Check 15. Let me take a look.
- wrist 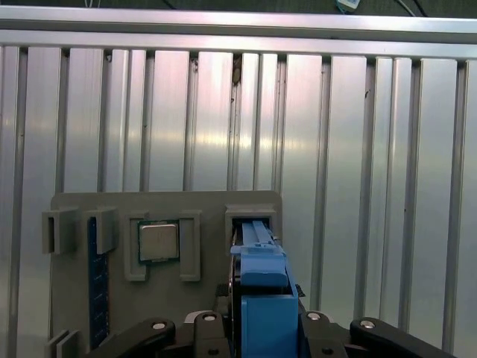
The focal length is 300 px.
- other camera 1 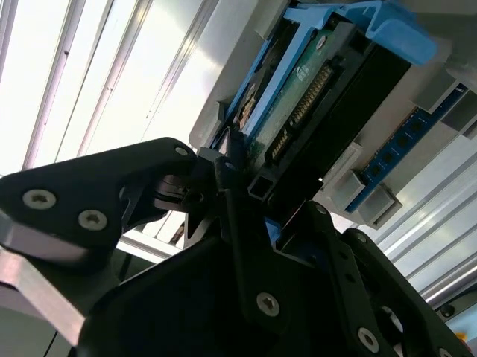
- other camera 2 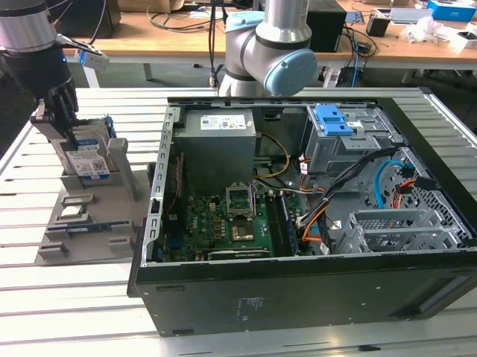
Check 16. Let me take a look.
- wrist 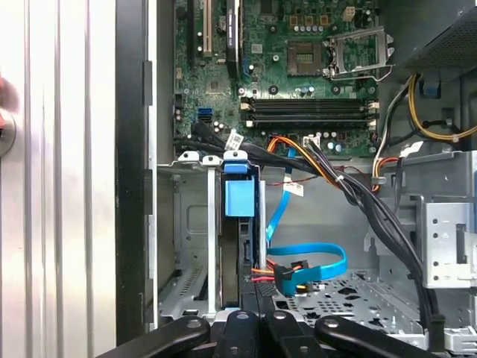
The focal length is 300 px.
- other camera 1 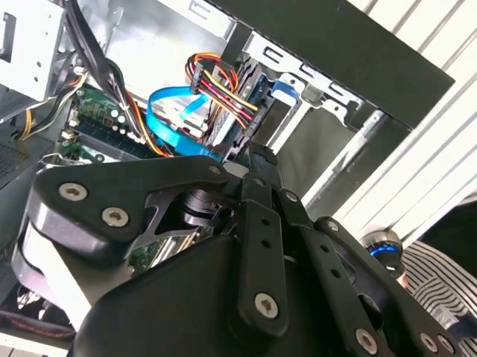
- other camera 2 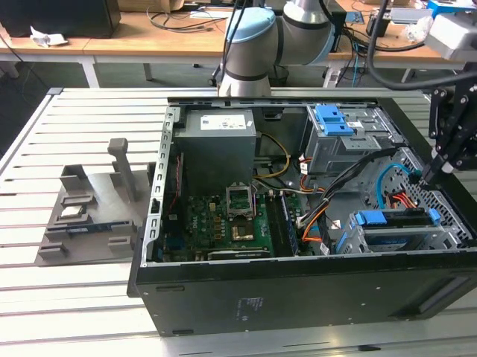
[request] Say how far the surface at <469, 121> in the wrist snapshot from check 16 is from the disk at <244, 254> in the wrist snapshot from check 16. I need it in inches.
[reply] 12.8 inches
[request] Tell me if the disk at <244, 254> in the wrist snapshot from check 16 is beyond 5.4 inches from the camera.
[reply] yes
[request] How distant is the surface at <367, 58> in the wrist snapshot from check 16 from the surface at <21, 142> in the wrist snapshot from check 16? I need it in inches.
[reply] 17.7 inches
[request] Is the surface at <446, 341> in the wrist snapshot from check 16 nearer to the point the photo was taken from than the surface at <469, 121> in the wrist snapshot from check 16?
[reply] yes
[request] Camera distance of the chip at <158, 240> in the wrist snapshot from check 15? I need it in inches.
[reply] 9.9 inches
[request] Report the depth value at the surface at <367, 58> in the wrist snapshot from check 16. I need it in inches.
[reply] 13.8 inches
